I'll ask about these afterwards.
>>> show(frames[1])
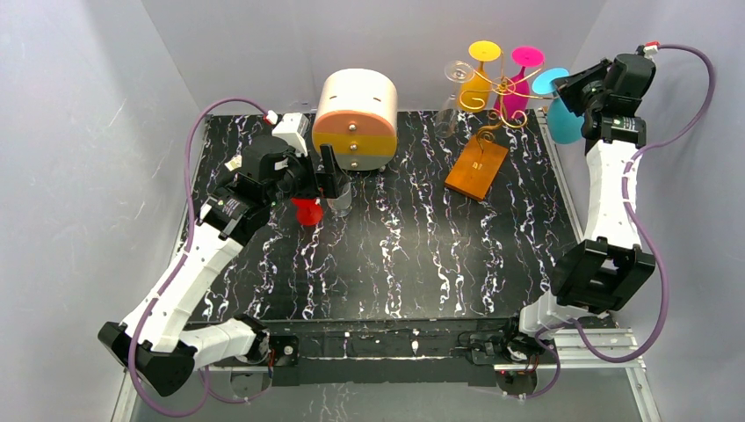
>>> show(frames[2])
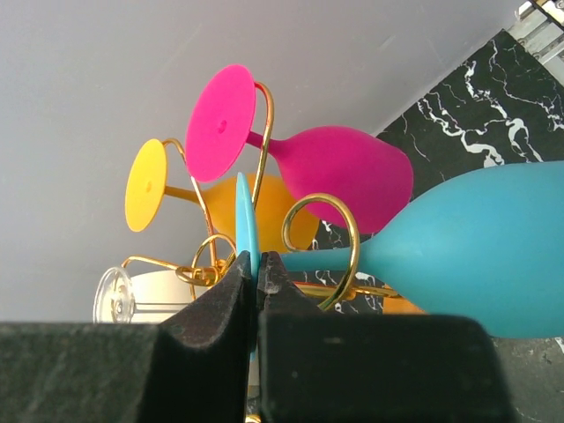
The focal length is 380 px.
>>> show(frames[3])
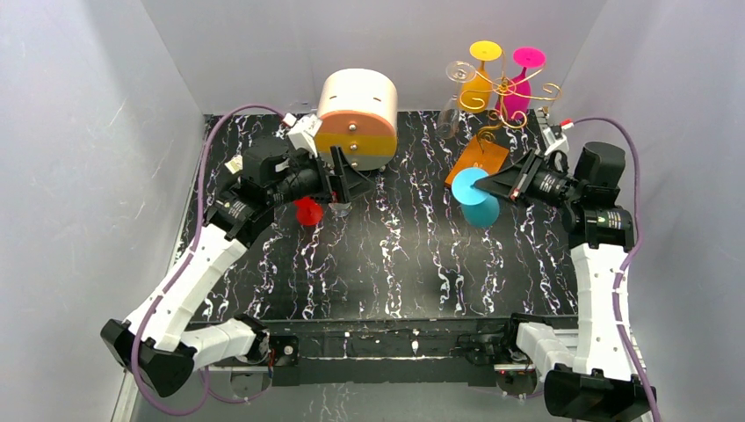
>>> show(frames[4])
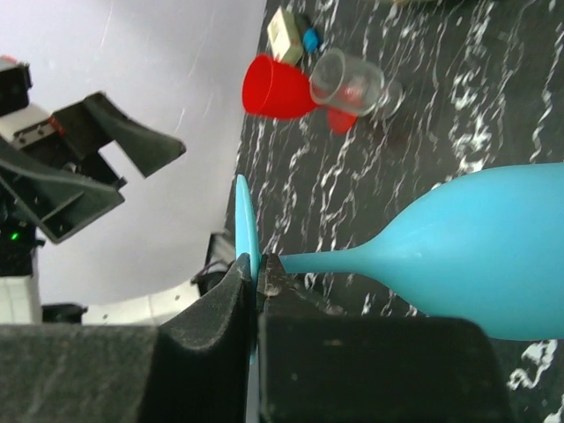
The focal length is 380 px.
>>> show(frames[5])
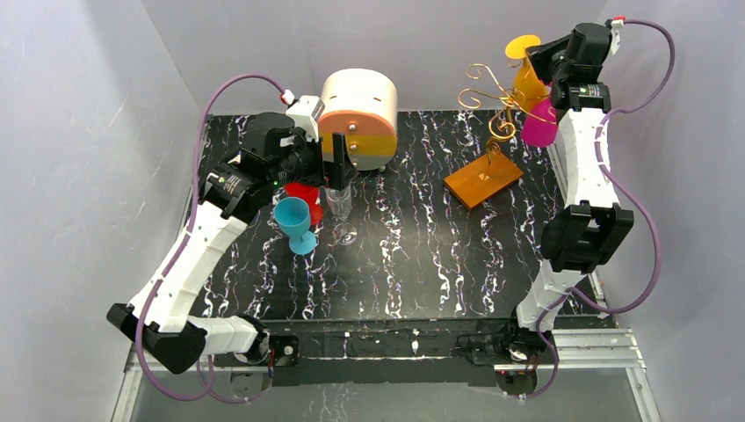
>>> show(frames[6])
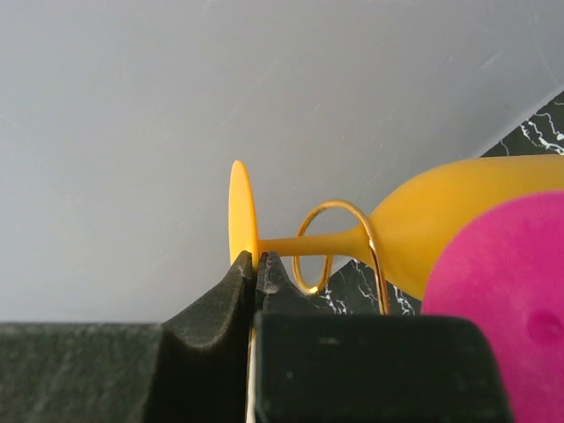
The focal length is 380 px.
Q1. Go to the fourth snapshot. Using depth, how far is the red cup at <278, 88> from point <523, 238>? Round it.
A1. About 0.42 m apart.

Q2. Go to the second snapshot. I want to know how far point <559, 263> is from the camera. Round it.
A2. Somewhere near 0.14 m.

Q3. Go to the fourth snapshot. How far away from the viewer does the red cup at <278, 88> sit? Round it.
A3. The red cup at <278, 88> sits about 0.51 m away.

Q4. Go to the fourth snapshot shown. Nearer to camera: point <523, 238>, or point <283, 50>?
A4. Point <523, 238> is closer.

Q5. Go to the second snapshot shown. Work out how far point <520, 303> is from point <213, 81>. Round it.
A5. Roughly 0.21 m.

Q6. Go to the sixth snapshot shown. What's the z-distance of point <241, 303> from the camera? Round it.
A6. Around 0.09 m.

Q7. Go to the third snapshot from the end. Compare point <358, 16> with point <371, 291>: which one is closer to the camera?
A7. Point <371, 291>.

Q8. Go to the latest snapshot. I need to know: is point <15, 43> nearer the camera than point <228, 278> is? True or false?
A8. False.

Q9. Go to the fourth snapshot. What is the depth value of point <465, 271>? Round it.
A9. Around 0.15 m.

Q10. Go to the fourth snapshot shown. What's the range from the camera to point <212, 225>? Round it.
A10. I'd estimate 0.99 m.

